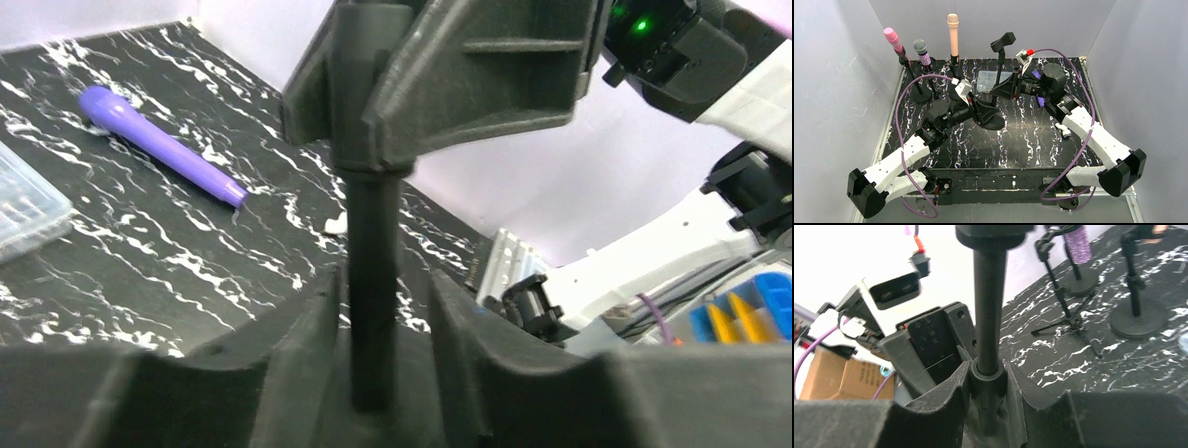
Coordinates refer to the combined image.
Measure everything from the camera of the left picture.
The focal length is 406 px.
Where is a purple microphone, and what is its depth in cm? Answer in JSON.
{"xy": [158, 144], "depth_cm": 51.0}
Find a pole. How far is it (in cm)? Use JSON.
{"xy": [373, 280], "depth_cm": 12.4}
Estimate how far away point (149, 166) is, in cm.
51.9
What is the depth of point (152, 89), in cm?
61.4
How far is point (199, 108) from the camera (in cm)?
63.4
